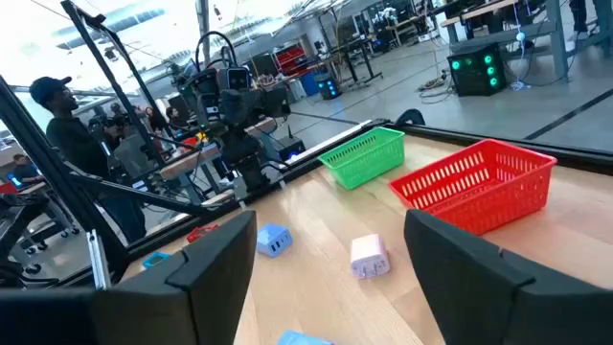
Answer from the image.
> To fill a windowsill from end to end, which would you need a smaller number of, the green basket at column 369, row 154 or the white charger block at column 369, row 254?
the green basket
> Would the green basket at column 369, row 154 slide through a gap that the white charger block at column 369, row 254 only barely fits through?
no
